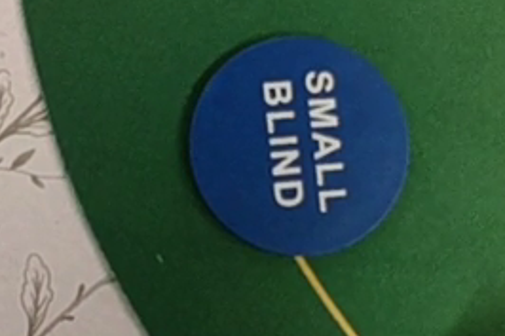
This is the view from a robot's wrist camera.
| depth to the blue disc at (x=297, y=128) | 14 centimetres |
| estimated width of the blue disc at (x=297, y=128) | 5 centimetres |
